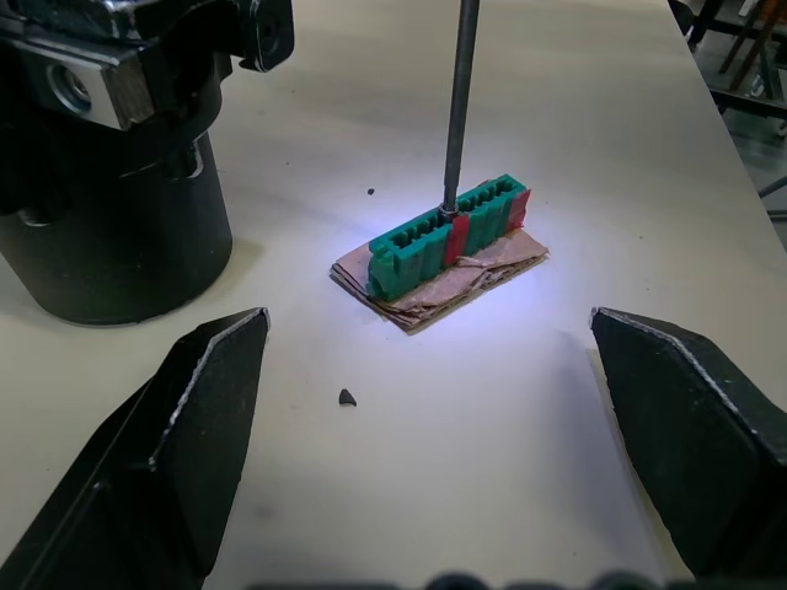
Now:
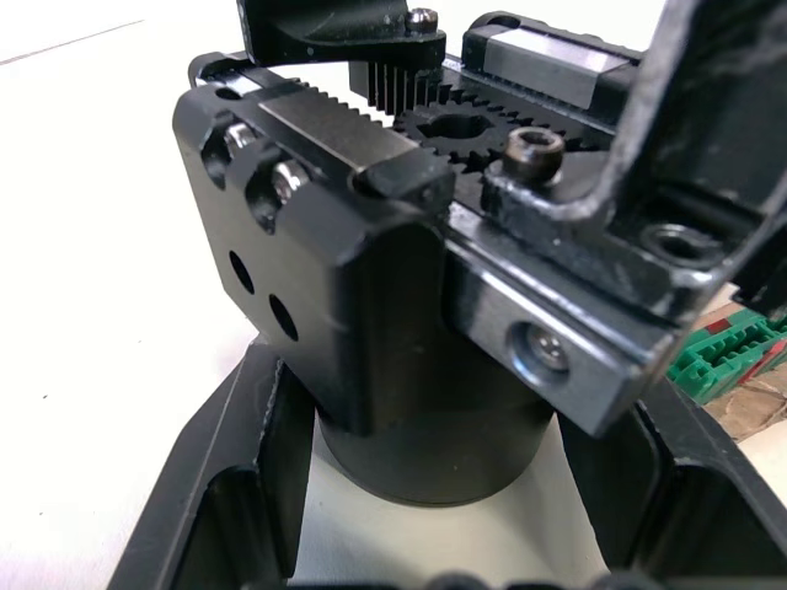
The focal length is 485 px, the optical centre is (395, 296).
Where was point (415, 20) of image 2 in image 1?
out of view
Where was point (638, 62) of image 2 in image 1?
out of view
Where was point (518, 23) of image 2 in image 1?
out of view
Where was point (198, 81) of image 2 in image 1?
out of view
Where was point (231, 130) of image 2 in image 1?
out of view
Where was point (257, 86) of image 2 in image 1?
out of view
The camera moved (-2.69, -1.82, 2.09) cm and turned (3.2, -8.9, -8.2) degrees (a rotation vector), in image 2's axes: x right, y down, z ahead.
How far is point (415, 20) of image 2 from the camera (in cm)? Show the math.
In image 1: out of view, so can't triangulate
Estimated depth ≈ 7.4 cm
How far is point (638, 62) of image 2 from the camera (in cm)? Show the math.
In image 1: out of view, so can't triangulate
Estimated depth ≈ 6.6 cm
